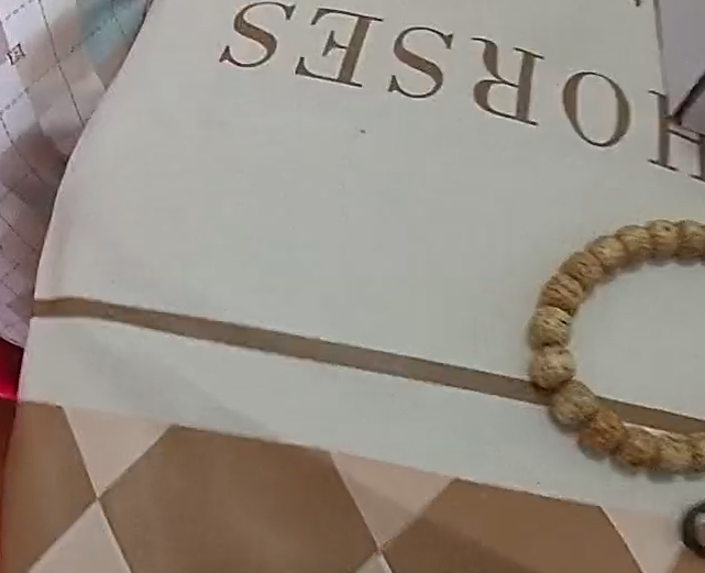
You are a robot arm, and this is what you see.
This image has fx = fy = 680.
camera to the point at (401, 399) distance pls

14.1 cm

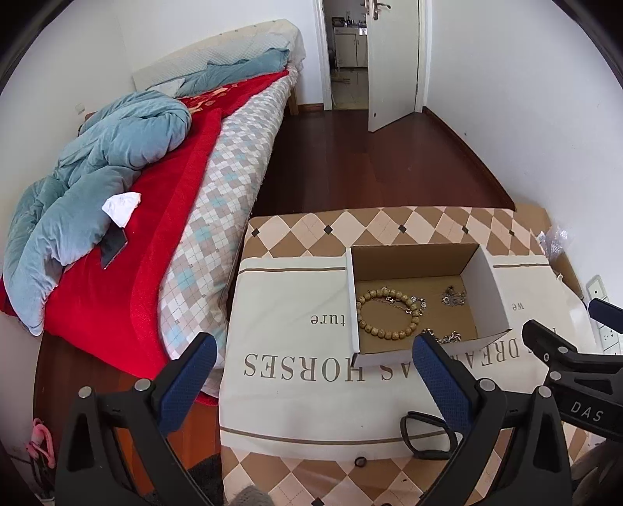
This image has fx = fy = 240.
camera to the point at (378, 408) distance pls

22.3 cm

